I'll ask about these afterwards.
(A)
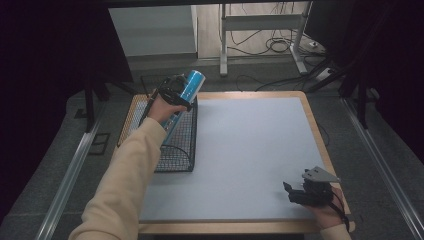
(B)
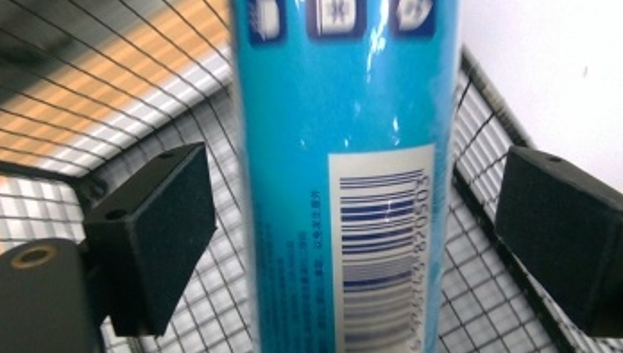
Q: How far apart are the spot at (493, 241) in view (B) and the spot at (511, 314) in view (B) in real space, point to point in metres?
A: 0.037 meters
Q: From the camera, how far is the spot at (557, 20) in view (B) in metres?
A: 0.204 meters
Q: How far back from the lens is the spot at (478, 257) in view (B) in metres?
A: 0.195 meters
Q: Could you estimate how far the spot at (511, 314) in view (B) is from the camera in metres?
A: 0.188 meters
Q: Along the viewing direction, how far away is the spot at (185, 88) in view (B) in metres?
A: 0.233 meters
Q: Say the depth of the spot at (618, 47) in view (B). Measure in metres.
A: 0.196 meters
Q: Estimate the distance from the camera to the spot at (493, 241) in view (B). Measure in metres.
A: 0.195 meters
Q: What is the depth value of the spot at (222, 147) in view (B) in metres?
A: 0.229 meters
